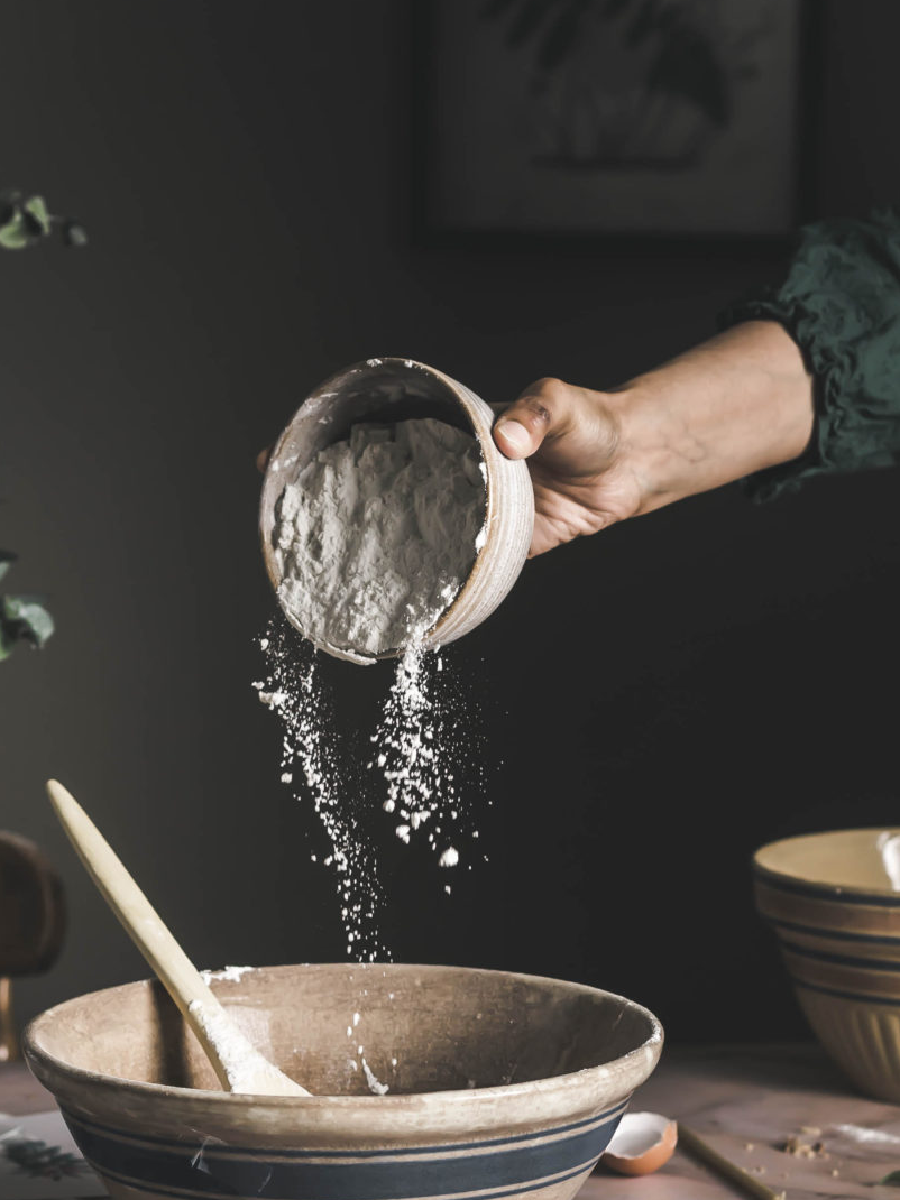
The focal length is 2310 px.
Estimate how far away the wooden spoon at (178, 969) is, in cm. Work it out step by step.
Opposite edges: (46, 785), (295, 1096)
Real span across the line of sight ≈ 21.3 cm
Span in the image = √((295 − 46)² + (1096 − 785)²) = 398 px
Depth = focal length × real span ÷ span in the image = 2310 × 21.3 ÷ 398 = 123.6 cm
